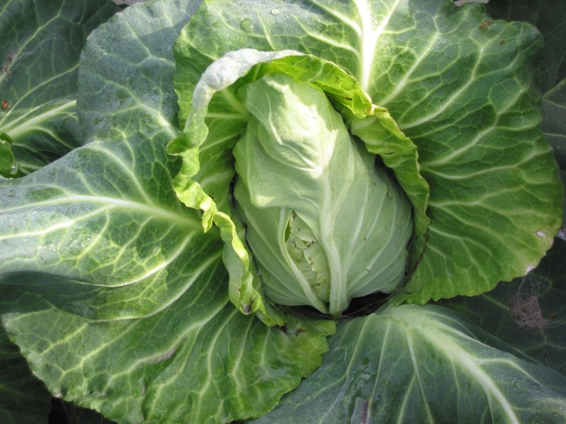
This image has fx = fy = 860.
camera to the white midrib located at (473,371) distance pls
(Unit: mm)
643 millimetres.
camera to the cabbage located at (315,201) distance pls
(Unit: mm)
636 millimetres.
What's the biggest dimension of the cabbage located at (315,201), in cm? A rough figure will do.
18 centimetres.
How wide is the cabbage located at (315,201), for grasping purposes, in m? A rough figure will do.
0.11 metres.
